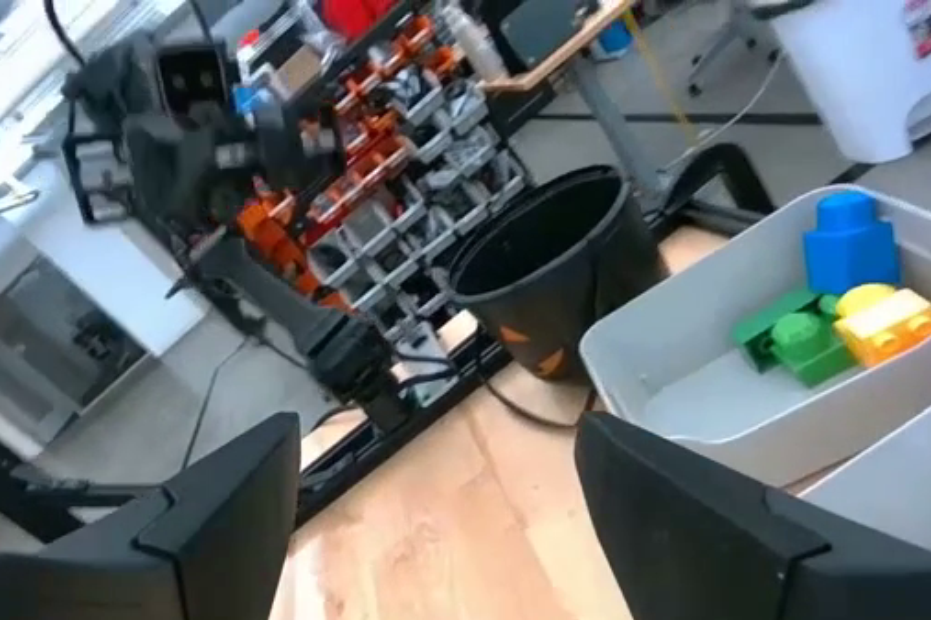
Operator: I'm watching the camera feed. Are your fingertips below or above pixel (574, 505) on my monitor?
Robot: above
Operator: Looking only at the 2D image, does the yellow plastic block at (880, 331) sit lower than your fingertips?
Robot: nope
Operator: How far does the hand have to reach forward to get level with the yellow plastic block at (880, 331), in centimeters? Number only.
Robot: 18.6
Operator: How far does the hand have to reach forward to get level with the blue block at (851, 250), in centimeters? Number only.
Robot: 24.5
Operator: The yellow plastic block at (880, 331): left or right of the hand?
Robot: right
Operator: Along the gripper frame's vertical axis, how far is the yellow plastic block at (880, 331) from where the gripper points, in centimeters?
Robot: down 4.8
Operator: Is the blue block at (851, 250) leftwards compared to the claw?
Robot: nope
